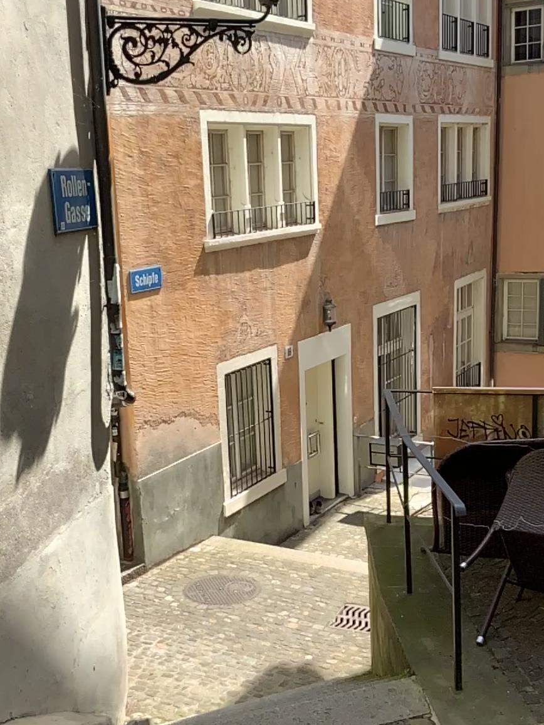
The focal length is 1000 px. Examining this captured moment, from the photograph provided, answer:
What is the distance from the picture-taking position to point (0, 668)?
4.34m

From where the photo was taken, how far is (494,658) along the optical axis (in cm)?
481

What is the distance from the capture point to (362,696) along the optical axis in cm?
434

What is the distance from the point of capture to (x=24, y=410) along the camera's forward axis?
4.55 meters

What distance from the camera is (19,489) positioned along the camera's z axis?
450cm

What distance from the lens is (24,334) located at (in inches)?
178
